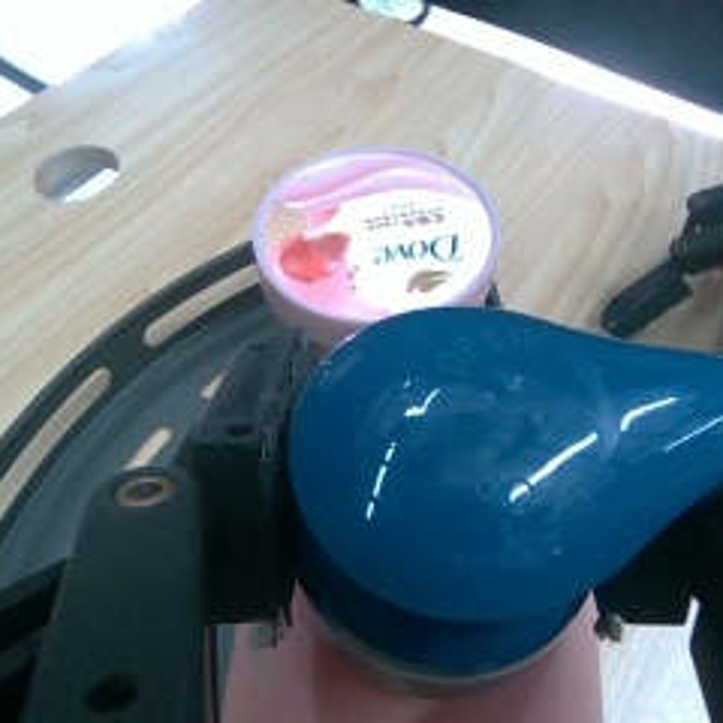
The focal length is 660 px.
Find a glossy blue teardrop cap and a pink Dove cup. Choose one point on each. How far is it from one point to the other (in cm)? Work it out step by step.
Glossy blue teardrop cap: at (513, 453), depth: about 7.2 cm
Pink Dove cup: at (378, 251), depth: about 24.9 cm
Offset in the image plane: about 5.3 cm
Depth offset = 24.9 - 7.2 = 17.7 cm
Distance = sqrt(offset in the image plane^2 + depth offset^2) = sqrt(5.3^2 + 17.7^2) = 18.5 cm
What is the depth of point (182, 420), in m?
0.288
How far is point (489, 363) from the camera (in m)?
0.079
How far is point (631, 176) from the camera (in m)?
0.380
